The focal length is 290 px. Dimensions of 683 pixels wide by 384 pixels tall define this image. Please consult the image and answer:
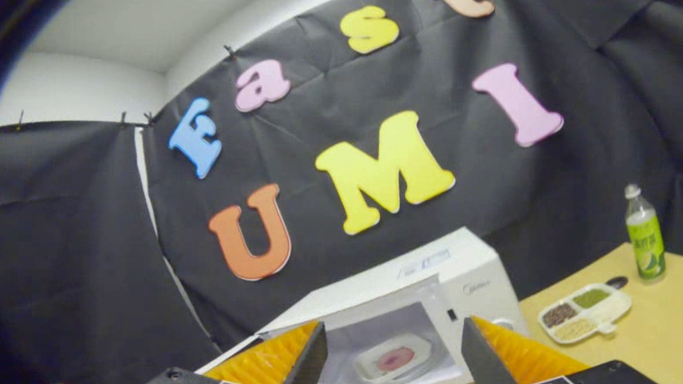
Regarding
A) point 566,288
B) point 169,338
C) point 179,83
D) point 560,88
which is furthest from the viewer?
point 179,83

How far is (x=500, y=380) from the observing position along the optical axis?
0.235 ft

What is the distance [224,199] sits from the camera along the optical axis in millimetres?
877

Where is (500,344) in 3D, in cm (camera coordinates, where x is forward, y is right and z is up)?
(9.5, 7.2, -8.1)

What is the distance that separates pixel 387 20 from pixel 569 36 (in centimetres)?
63.7

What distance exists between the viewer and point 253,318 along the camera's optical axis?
0.80m

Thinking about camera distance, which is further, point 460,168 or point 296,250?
point 296,250

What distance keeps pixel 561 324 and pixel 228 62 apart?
1.36m

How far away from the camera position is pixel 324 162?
0.82 meters

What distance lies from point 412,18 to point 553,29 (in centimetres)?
48.9

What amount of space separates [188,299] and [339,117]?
883mm

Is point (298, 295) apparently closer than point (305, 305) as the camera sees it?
No

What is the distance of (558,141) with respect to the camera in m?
0.57

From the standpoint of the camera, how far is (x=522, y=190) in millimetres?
597

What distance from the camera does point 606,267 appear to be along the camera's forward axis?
405 mm

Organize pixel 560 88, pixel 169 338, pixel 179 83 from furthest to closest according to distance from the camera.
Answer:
pixel 179 83 → pixel 169 338 → pixel 560 88

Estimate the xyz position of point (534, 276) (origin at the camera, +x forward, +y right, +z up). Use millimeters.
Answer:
(558, 492, -244)

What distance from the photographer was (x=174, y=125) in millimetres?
976

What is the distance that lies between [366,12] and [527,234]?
100.1 centimetres

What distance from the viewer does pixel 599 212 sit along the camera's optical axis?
503 mm

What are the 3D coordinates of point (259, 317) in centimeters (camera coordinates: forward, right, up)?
(79.9, -28.4, -45.4)

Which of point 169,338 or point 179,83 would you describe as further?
point 179,83

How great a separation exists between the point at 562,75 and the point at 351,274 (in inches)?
36.80
